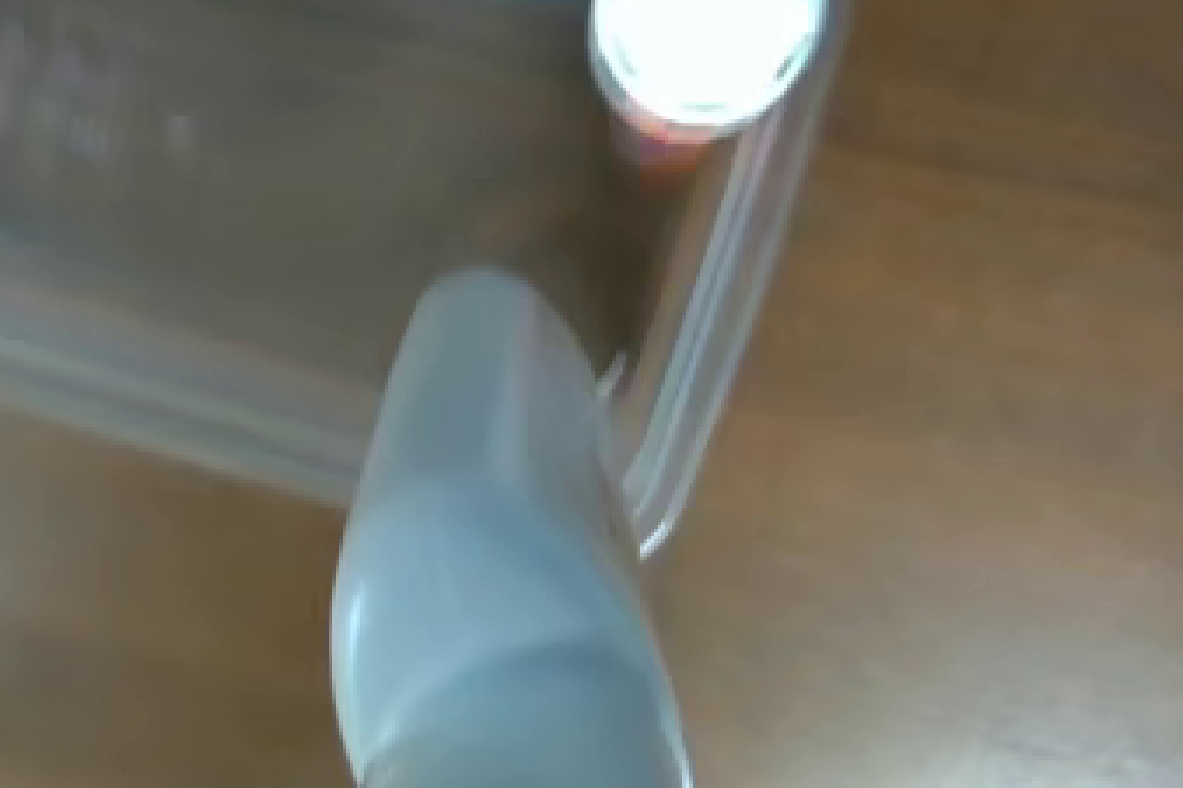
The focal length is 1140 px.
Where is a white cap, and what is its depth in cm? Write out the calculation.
Pixel: (708, 8)
Endpoints: (593, 12), (824, 12)
Size in the image = 824 − 593 = 231 px
True size ≈ 3.7 cm
Depth = focal length × true size / size in the image = 1140 × 3.7 / 231 = 18.3 cm
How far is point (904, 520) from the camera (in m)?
0.328
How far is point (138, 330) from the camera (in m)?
0.348
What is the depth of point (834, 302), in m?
0.318
